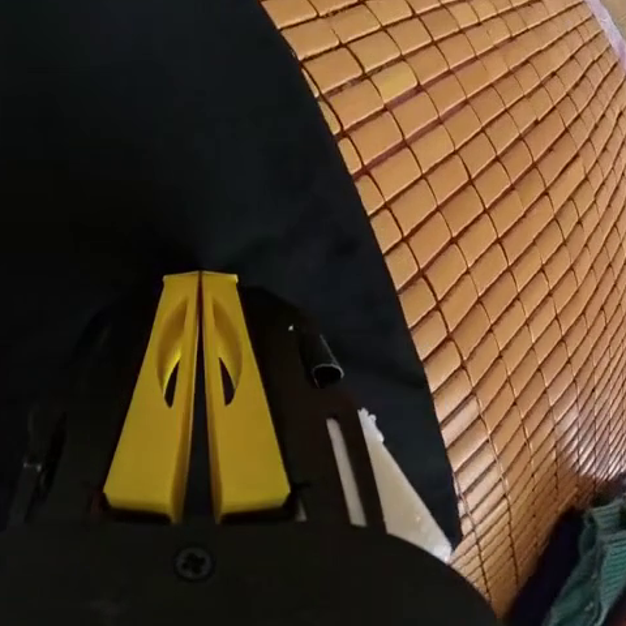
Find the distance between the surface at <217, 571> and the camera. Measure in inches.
Roughly 1.8 inches from the viewpoint.
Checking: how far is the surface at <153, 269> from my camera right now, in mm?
150 millimeters or so.
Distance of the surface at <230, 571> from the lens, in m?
Around 0.046 meters.
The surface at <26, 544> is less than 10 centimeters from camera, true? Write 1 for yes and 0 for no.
1
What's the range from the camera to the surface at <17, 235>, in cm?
Around 12.3 centimeters.
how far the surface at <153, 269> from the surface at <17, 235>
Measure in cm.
It comes to 6.6 centimeters.
